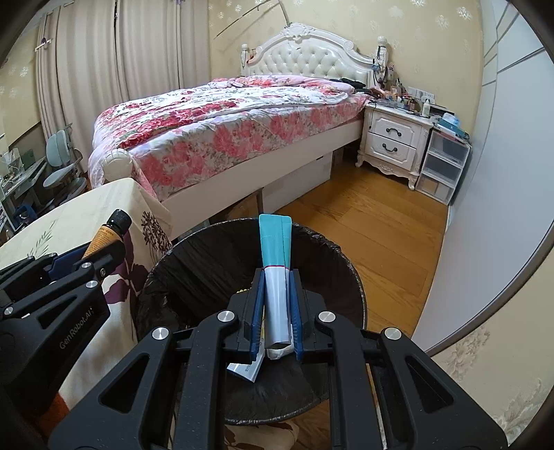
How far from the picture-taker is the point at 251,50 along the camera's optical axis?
2.123 metres

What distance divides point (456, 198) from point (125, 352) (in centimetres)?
180.6

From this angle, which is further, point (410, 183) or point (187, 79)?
point (187, 79)

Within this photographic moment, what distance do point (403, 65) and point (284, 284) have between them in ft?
6.865

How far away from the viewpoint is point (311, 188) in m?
1.374

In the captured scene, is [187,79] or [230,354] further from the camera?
[187,79]

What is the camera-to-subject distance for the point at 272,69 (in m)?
2.022

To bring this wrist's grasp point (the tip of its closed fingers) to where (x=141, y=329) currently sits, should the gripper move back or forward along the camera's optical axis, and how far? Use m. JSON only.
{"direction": "forward", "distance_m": 0.049}

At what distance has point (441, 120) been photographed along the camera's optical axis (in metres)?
1.044

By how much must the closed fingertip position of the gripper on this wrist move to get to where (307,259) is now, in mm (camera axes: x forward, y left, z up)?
(176, -42, -15)

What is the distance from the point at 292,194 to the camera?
1263 millimetres

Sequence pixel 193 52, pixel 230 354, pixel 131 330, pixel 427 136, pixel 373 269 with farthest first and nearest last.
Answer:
pixel 193 52 > pixel 427 136 > pixel 373 269 > pixel 131 330 > pixel 230 354

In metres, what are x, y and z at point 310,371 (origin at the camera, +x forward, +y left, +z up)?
(0.199, -0.037, -0.168)

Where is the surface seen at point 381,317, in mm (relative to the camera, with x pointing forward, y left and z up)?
(721, -413, -376)

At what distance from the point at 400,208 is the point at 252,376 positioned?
1.363 meters

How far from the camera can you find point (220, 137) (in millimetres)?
680

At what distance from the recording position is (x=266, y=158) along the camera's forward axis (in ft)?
2.976

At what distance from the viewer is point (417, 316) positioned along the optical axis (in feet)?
2.288

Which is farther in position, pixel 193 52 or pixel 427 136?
pixel 193 52

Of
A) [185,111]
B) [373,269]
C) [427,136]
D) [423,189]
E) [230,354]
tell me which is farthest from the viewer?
[423,189]

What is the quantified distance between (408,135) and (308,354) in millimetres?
1627

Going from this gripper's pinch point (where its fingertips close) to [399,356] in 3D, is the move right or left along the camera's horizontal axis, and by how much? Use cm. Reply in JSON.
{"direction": "right", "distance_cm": 3.6}

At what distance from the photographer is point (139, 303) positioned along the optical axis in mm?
199

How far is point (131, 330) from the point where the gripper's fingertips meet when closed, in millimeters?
150

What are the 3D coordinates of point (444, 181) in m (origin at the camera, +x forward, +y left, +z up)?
(1.210, -1.239, 0.313)

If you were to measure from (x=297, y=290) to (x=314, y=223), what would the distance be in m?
1.077

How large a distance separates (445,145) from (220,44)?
3.163 meters
